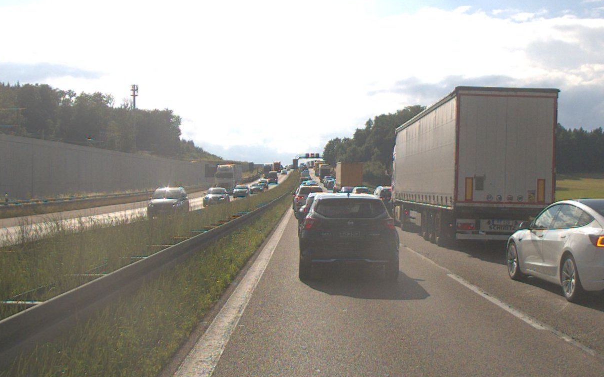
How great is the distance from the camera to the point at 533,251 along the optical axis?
44.2ft

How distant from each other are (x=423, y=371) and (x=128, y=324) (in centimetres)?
263

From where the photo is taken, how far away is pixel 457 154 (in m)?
19.8

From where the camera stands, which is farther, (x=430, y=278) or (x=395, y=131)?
(x=395, y=131)

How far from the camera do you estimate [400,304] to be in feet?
36.1

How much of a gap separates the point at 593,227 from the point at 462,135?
360 inches

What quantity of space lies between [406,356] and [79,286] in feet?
9.88

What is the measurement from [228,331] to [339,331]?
1232 millimetres

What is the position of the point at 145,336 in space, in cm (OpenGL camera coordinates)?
(-142, -129, -740)

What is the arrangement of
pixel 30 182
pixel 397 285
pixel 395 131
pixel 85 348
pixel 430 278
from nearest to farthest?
pixel 85 348 < pixel 397 285 < pixel 430 278 < pixel 395 131 < pixel 30 182

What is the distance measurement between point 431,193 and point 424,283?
10835 millimetres

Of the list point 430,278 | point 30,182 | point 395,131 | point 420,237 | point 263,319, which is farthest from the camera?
point 30,182

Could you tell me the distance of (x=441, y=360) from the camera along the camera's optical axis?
7.48 metres

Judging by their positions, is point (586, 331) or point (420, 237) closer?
point (586, 331)

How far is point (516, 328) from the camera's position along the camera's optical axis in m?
9.16

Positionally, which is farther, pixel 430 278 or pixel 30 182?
pixel 30 182

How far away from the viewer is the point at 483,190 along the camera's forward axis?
2043 centimetres

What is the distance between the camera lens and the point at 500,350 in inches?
306

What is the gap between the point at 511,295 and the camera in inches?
471

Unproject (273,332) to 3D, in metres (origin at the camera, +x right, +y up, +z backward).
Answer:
(-0.31, -1.50, -8.78)

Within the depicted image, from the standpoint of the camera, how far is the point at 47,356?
5679 millimetres

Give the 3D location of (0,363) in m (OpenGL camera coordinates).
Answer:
(-1.74, -0.97, -4.71)

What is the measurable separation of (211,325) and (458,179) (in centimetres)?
1163
